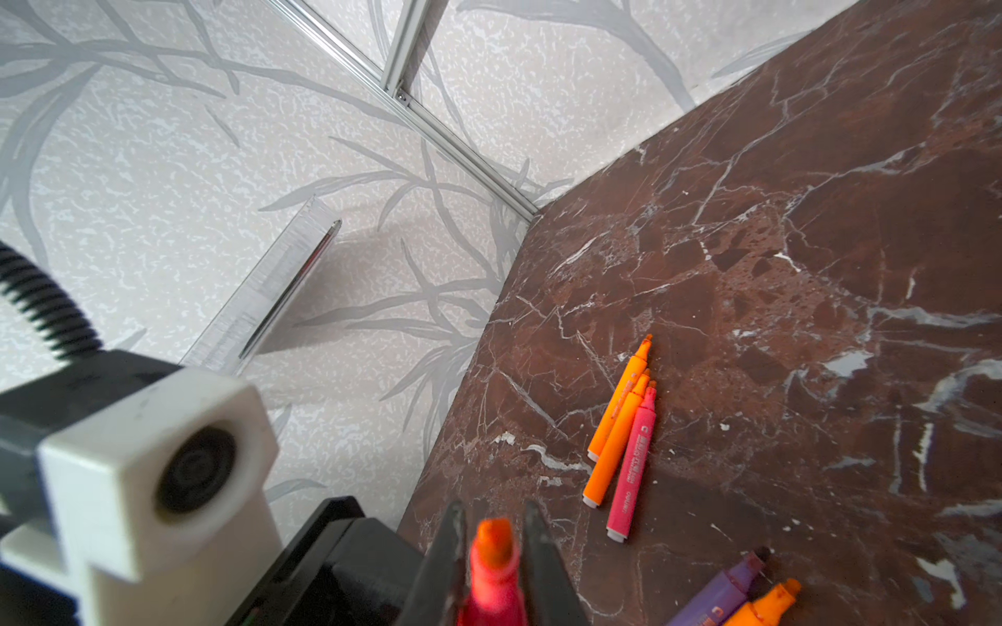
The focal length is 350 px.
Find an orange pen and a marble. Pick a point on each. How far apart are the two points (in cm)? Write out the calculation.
Orange pen: pixel (638, 361), depth ≈ 33.0 cm
Marble: pixel (788, 236), depth ≈ 28.3 cm
Offset across the image ≈ 14.2 cm
Depth offset = 33.0 - 28.3 = 4.7 cm
Distance = √(offset across the image² + depth offset²) = √(14.2² + 4.7²) = 15.0 cm
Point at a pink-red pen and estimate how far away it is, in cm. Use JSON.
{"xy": [628, 488], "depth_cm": 27.6}
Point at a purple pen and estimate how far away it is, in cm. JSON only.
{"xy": [722, 596], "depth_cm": 19.8}
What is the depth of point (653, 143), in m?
0.528
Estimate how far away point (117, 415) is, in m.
0.072
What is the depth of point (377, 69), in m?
0.703
